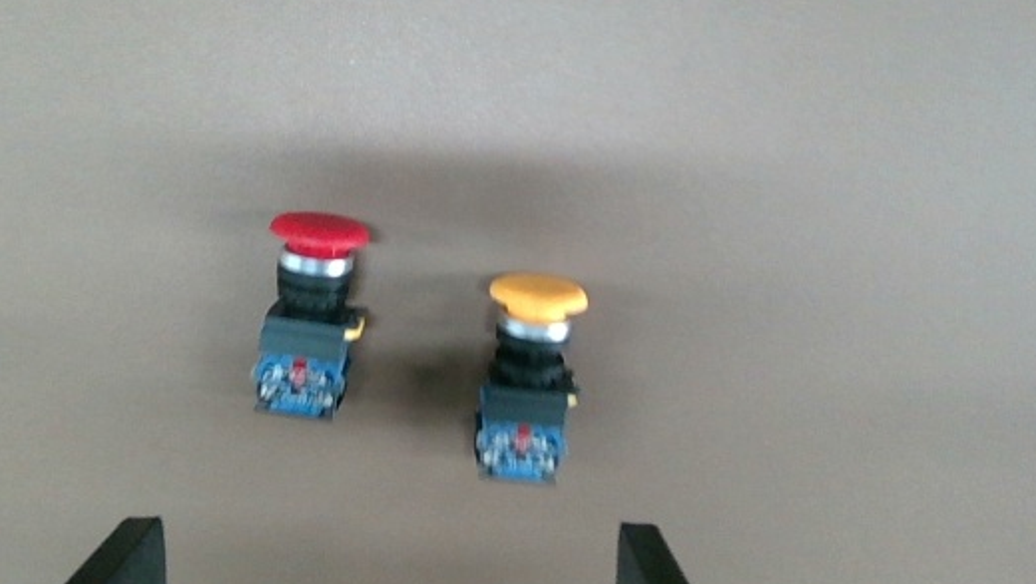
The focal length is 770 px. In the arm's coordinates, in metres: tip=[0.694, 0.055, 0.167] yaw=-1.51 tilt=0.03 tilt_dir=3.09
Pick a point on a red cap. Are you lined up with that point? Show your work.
Red cap: at (313, 234)
Where the gripper would land: (421, 342)
Gap right in the image ~ -0.040 m
Gap up in the image ~ 0.051 m
Image right, in the arm's axes = (cos(yaw), sin(yaw)) = (cos(-1.51), sin(-1.51)) = (0.061, -0.998)
Image up, in the arm's axes = (-sin(yaw), cos(yaw)) = (0.998, 0.061)
Move = gap right * image right + gap up * image up = -0.040 * (0.061, -0.998) + 0.051 * (0.998, 0.061) = (0.048, 0.043) m
Target = tip + move = (0.694, 0.055) + (0.048, 0.043) = (0.742, 0.098) m
Length of the move = sqrt(0.048**2 + 0.043**2) = 0.064 m
Lined up (within 0.02 m)? 0.064 >= 0.02, so no
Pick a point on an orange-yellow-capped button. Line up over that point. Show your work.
Orange-yellow-capped button: at (544, 299)
Where the gripper would land: (421, 342)
Gap right in the image ~ 0.049 m
Gap up in the image ~ 0.024 m
Image right, in the arm's axes = (cos(yaw), sin(yaw)) = (cos(-1.51), sin(-1.51)) = (0.061, -0.998)
Image up, in the arm's axes = (-sin(yaw), cos(yaw)) = (0.998, 0.061)
Move = gap right * image right + gap up * image up = 0.049 * (0.061, -0.998) + 0.024 * (0.998, 0.061) = (0.027, -0.047) m
Target = tip + move = (0.694, 0.055) + (0.027, -0.047) = (0.721, 0.008) m
Length of the move = sqrt(0.027**2 + (-0.047)**2) = 0.054 m
Already lined up (within 0.02 m)? 0.054 >= 0.02, so no
